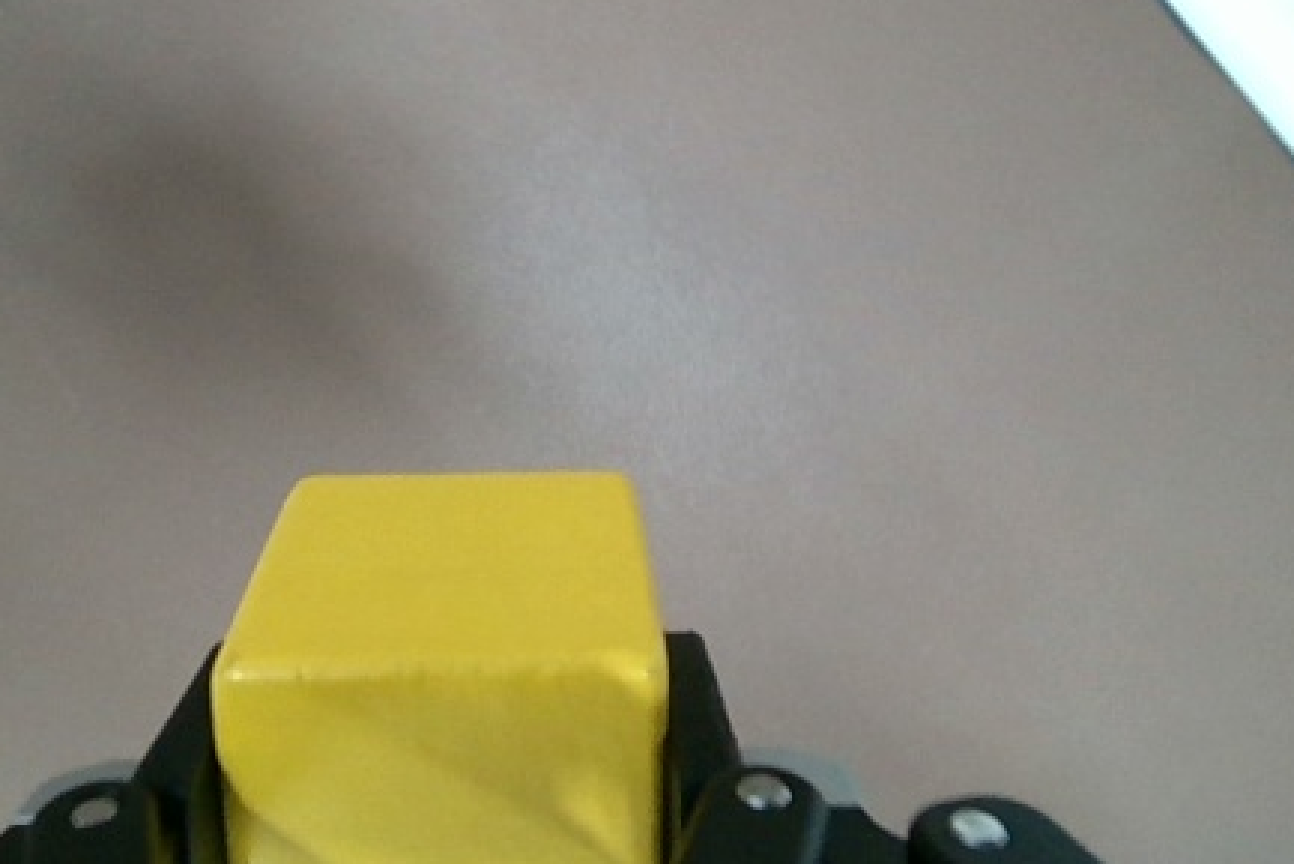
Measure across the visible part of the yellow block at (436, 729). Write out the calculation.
Physical span ≈ 4.8 cm
Edge pixels: (216, 729), (661, 729)
Span in the image = 661 - 216 = 445 px
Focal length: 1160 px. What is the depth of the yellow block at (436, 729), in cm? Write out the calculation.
Distance from the camera = focal length × physical span / span in the image = 1160 × 4.8 / 445 = 12.5 cm
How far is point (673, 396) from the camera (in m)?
0.349
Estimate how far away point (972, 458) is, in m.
0.361
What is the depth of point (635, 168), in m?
0.340
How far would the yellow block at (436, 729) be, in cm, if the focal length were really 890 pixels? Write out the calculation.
Distance from the camera = focal length × physical span / span in the image = 890 × 4.8 / 445 = 9.6 cm
